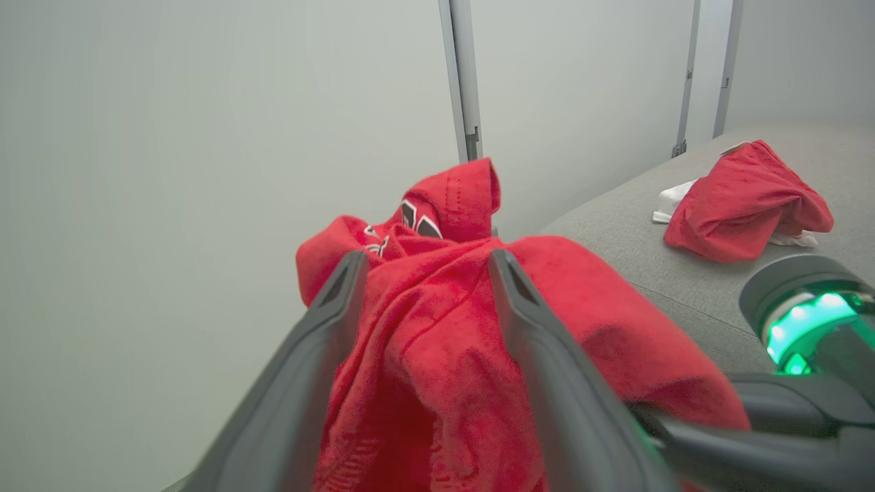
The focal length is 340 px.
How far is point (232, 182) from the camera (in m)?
0.511
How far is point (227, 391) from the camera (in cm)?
59.2
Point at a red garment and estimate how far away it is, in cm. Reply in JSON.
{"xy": [752, 200], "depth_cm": 37.1}
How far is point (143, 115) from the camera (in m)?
0.426
